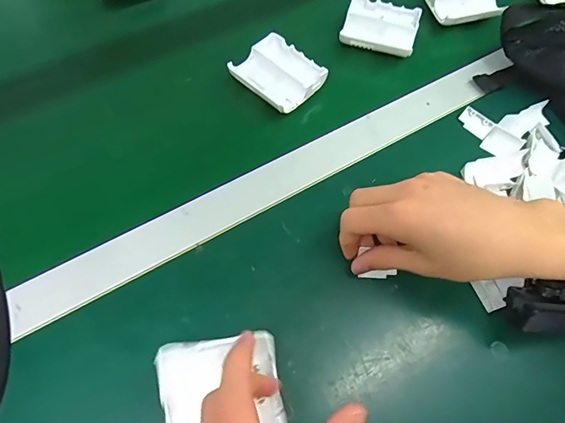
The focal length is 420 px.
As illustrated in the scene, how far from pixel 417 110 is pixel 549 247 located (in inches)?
8.23

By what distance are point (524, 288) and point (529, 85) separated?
233 millimetres

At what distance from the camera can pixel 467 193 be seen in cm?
29.9

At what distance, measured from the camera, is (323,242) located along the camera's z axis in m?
0.36

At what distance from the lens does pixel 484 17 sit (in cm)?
45.8

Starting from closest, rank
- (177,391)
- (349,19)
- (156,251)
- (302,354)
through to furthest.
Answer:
1. (177,391)
2. (302,354)
3. (156,251)
4. (349,19)

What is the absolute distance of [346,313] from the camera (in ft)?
1.11

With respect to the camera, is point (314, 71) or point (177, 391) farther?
point (314, 71)

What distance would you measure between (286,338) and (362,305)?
0.07 m

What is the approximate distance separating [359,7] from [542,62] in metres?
0.20

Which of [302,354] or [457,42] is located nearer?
[302,354]

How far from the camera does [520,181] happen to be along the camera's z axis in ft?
1.25

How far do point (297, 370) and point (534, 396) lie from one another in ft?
0.60

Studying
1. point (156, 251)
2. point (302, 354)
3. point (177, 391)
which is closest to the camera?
point (177, 391)

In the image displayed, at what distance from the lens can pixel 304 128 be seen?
456 millimetres

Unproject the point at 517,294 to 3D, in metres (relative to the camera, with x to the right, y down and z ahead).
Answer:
(0.173, 0.061, 0.309)

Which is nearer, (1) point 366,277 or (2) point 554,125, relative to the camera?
(1) point 366,277

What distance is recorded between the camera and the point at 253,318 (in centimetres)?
33.2

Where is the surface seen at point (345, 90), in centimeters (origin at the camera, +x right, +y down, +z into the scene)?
(7.1, -13.6, 47.2)

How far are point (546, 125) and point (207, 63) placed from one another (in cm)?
35.5

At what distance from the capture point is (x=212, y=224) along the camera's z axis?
0.37 meters

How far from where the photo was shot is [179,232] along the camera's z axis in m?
0.36

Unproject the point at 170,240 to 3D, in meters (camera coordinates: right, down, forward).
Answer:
(-0.096, 0.025, 0.362)
